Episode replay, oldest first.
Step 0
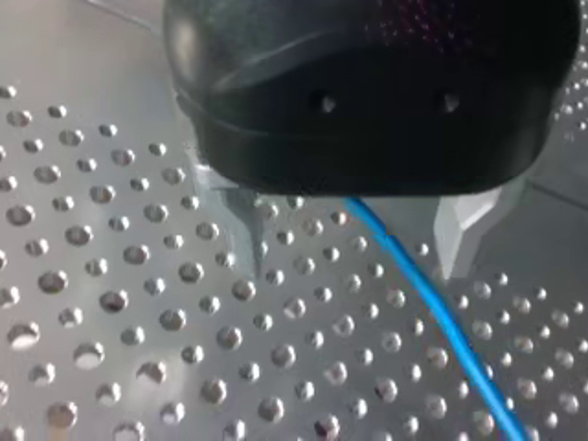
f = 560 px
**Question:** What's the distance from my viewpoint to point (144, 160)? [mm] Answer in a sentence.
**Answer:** The image puts point (144, 160) at a depth of 224 mm.

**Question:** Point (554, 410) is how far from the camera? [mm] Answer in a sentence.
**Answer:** The camera sees point (554, 410) at a depth of 218 mm.

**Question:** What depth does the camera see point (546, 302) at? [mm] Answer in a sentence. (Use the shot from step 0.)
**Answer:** The z-distance from the camera to point (546, 302) is 250 mm.

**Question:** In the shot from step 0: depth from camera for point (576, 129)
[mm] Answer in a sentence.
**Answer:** Measured from the camera, point (576, 129) is 338 mm away.

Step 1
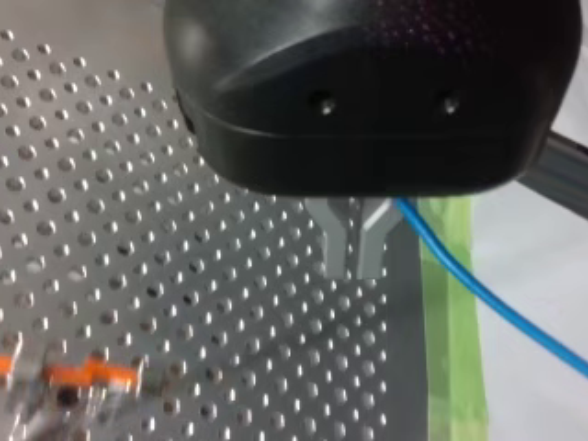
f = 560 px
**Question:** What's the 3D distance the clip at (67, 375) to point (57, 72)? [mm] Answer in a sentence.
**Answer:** Between the clip at (67, 375) and point (57, 72), the distance is 177 mm.

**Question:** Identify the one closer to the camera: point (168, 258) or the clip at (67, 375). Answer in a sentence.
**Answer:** Of point (168, 258) and the clip at (67, 375), the shallower in depth is the clip at (67, 375).

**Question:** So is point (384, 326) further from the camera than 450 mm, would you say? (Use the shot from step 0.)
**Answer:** No

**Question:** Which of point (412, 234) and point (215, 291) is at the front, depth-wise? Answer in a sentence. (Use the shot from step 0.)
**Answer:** Comparing point (412, 234) with point (215, 291), the nearer to the camera is point (215, 291).

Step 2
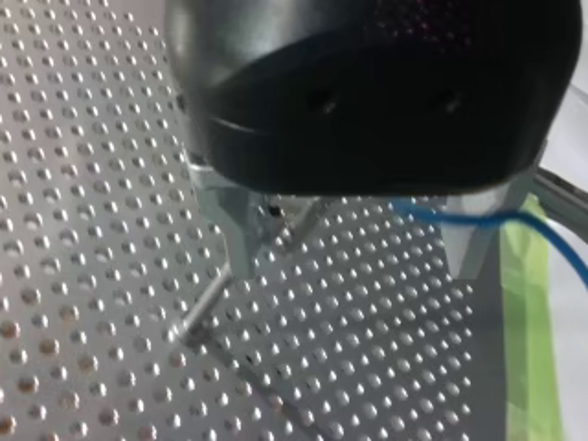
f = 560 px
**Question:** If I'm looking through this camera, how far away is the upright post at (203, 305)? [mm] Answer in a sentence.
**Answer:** The estimated depth of the upright post at (203, 305) from the camera is 290 mm.

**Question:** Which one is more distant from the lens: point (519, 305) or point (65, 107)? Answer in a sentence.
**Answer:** Of point (519, 305) and point (65, 107), the more remote from the camera is point (519, 305).

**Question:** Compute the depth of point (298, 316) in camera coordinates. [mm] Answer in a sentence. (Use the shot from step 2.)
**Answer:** The distance between the camera and point (298, 316) comes out to 356 mm.

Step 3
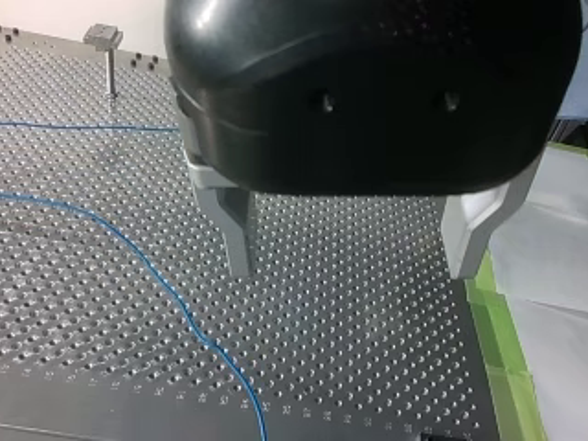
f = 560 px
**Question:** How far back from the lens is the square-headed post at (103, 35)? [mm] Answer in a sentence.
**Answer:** Seen from the camera, the square-headed post at (103, 35) lies at a depth of 794 mm.

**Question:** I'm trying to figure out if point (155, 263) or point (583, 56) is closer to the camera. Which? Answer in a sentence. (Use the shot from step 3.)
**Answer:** Between point (155, 263) and point (583, 56), the one closer to the camera is point (155, 263).

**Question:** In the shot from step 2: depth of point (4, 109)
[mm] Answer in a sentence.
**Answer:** Point (4, 109) has a depth from the camera of 340 mm.

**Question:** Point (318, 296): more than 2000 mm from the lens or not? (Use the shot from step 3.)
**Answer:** No

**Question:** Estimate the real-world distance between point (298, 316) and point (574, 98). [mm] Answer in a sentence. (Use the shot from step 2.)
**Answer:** The vector from point (298, 316) to point (574, 98) has a length of 559 mm.

